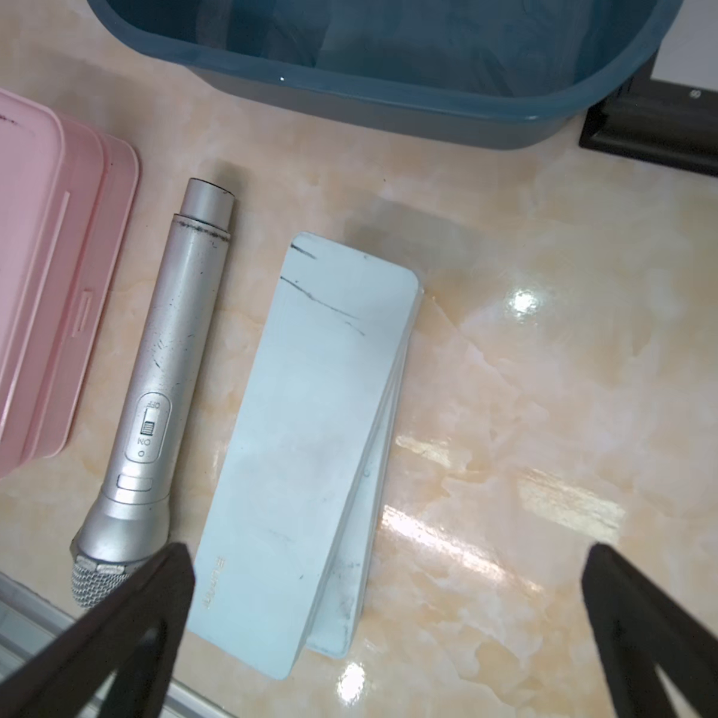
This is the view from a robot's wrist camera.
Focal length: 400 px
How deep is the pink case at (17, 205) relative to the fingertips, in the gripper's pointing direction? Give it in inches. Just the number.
6

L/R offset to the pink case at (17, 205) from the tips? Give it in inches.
7 to the left

